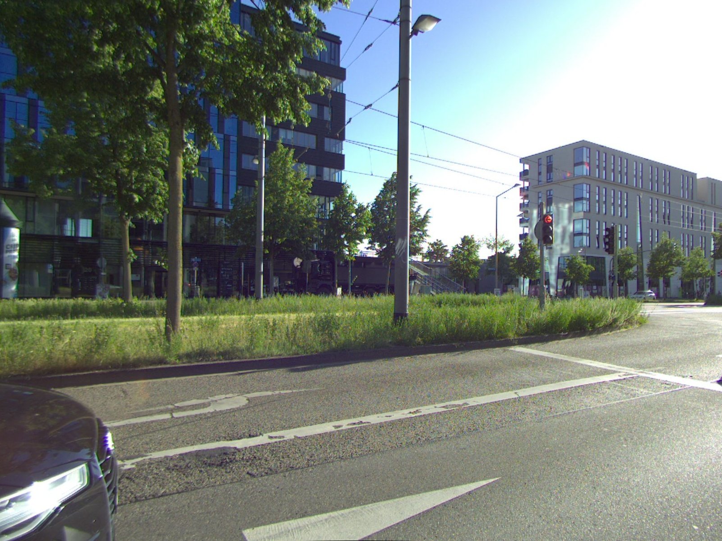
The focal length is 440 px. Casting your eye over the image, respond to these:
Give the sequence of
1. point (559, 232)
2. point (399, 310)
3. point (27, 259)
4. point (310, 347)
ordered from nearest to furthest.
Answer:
point (310, 347) → point (399, 310) → point (27, 259) → point (559, 232)

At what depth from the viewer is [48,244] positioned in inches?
1455

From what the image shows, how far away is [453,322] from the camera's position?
31.9 ft

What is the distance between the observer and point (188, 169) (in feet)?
26.3

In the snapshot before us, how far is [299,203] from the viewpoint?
30450 millimetres

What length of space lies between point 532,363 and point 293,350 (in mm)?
4217

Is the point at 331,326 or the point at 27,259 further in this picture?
the point at 27,259

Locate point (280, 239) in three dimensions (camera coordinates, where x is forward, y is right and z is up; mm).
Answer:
(32619, -5879, 2159)

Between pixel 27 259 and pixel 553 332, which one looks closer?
pixel 553 332

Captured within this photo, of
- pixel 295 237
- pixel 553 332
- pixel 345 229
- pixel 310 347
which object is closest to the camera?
pixel 310 347

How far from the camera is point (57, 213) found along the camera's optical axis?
3711 cm

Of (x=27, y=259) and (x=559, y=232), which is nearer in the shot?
(x=27, y=259)

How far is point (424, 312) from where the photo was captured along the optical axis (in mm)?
10091

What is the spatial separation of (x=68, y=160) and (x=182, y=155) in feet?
34.7

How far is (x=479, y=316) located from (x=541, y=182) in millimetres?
77307

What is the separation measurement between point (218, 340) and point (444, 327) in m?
4.75

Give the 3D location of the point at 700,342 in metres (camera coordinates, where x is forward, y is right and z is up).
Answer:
(10.72, 8.24, -1.69)

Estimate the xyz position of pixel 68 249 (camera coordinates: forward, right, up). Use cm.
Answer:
(3715, -2433, 163)

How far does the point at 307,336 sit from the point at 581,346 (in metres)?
6.07

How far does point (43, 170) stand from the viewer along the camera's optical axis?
14.2m

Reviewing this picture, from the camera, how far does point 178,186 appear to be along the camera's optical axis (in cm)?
769

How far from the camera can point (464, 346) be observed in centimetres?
939

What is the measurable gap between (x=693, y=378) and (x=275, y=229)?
26.0 metres
